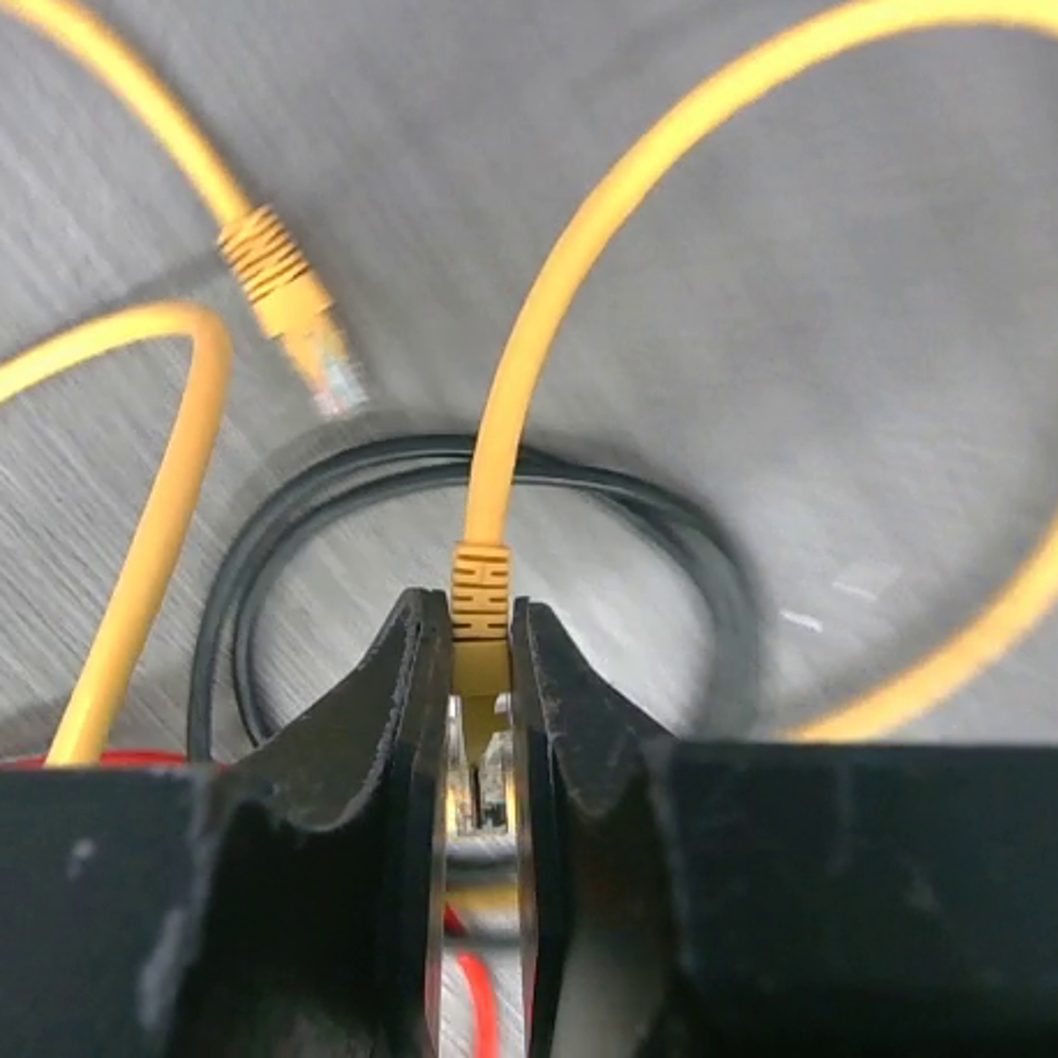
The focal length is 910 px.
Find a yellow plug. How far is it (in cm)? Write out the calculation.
Location: (282, 289)
Edge pixels: (239, 222), (355, 406)
Apparent size = sqrt((355 - 239)^2 + (406 - 222)^2) = 218 px
Physical size: about 4.3 cm
Depth = focal length * physical size / apparent size = 910 * 4.3 / 218 = 17.9 cm
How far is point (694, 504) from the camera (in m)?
0.206
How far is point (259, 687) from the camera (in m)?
0.218
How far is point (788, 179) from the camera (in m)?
0.187
